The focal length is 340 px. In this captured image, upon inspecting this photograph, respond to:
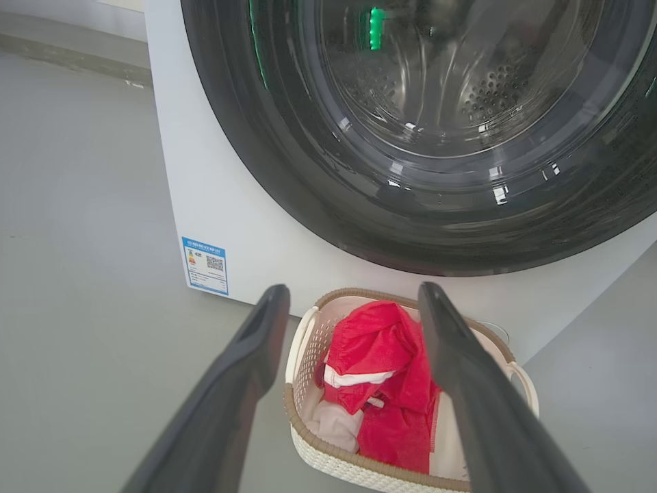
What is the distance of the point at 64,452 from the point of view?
43.1 centimetres

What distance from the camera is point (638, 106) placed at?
0.824 ft

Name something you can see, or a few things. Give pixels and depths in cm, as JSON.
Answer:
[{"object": "machine", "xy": [217, 205], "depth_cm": 46.8}, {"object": "clothes", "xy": [387, 383], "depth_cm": 41.8}, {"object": "perforated steel drum", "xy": [462, 82], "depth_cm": 32.2}, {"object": "door", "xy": [298, 170], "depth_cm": 35.9}, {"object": "small blue label", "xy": [207, 266], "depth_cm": 56.5}, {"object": "basket", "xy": [325, 457], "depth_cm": 34.3}]

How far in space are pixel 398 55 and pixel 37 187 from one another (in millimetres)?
858

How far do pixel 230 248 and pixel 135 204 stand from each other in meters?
0.403

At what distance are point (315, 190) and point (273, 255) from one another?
172 mm

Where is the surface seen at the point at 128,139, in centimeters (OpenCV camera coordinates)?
(-56.4, -30.3, 96.4)

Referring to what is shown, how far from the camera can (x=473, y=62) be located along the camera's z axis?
0.308 meters

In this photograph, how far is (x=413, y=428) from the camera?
415 millimetres

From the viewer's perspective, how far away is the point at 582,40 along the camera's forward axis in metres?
0.261

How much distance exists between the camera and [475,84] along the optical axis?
31.9 cm

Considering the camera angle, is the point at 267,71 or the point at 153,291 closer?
the point at 267,71

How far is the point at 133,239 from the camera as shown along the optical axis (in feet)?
2.313

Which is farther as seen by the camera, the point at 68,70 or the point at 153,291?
the point at 68,70

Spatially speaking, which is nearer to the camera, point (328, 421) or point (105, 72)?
point (328, 421)

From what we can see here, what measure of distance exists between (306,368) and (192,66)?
36.6 centimetres

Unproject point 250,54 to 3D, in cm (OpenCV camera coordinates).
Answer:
(-7.1, -17.4, 30.0)

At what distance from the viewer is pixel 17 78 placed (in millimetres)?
1133
